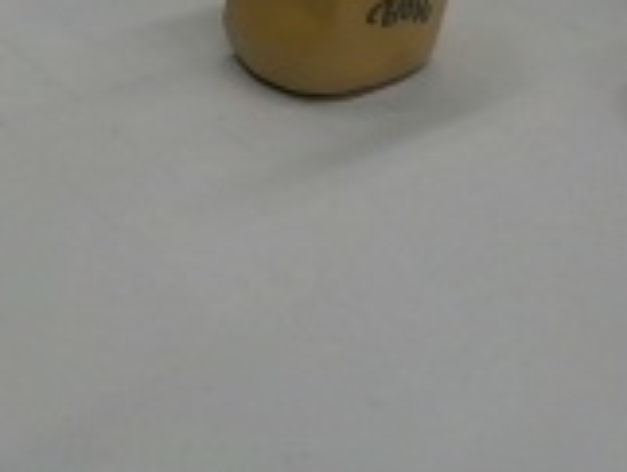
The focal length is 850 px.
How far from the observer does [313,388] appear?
200mm

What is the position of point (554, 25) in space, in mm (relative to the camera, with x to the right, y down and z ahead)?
(106, -93, 387)

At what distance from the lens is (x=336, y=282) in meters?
0.231

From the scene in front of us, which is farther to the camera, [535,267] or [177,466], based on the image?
[535,267]

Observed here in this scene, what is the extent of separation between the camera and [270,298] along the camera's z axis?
0.224 metres

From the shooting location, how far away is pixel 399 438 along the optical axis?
0.623 feet

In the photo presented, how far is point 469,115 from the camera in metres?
0.314

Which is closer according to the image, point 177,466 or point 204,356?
point 177,466

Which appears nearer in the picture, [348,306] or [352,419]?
[352,419]

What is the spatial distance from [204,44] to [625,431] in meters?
0.223

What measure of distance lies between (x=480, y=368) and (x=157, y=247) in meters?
0.093

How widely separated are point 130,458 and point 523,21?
0.946ft

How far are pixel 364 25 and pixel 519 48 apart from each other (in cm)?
9.8

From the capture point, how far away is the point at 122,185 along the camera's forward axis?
0.259 metres

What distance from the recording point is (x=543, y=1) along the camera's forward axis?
408 millimetres

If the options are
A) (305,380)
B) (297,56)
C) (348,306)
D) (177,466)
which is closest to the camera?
(177,466)

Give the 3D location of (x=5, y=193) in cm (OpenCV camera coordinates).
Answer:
(-9.4, -1.3, 24.9)

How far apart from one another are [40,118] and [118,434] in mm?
144

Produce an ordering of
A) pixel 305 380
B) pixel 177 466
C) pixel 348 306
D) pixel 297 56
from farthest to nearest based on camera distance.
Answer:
pixel 297 56 → pixel 348 306 → pixel 305 380 → pixel 177 466

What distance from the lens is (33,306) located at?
0.691ft

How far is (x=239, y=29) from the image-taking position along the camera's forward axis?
31.2 centimetres

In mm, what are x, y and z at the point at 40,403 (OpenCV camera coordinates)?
(-62, 38, 186)

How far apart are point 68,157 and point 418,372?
13.4cm
